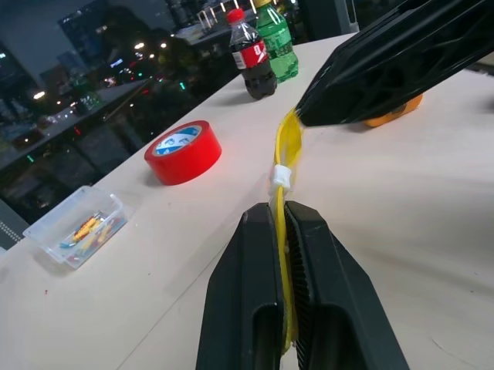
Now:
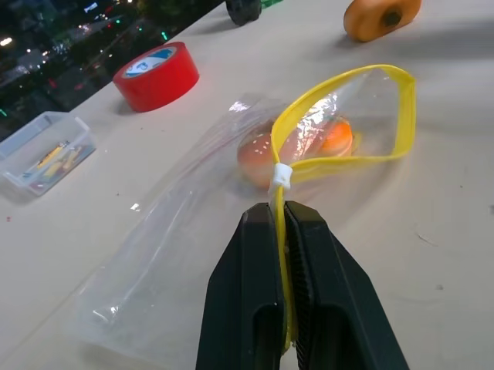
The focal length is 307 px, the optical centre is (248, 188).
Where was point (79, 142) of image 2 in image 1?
[112, 216]
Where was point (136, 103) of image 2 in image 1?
[164, 177]
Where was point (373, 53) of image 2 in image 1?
[383, 139]
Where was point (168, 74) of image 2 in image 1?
[194, 152]
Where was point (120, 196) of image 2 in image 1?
[153, 277]
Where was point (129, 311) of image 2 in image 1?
out of view
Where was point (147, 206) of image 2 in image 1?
[179, 289]
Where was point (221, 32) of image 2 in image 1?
[240, 105]
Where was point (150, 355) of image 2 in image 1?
out of view
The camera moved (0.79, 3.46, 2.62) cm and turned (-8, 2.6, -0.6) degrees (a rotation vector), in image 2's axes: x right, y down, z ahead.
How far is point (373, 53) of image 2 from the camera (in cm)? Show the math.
Match in image 1: (383, 139)
Lens distortion: small
Corrected for the turn = (383, 139) rotated by (8, -2.6, 0.6) degrees = (371, 97)
Disparity in y = 97 - 53 = 44 px
Pixels from centre = 97 - 188 = -91 px
Depth = (focal length × move down - pixels from centre × move ahead) / disparity = (307 × 3.46 - (-91) × 2.62) / 44 = (1062.22 - (-238.42)) / 44 = 1300.64 / 44 = 29.6 cm
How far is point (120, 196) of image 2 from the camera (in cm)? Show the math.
Match in image 1: (153, 277)
Lens distortion: small
Corrected for the turn = (153, 277) rotated by (8, -2.6, 0.6) degrees = (140, 232)
Disparity in y = 232 - 196 = 36 px
Pixels from centre = 232 - 188 = 44 px
Depth = (focal length × move down - pixels from centre × move ahead) / disparity = (307 × 3.46 - 44 × 2.62) / 36 = (1062.22 - 115.28) / 36 = 946.94 / 36 = 26.3 cm
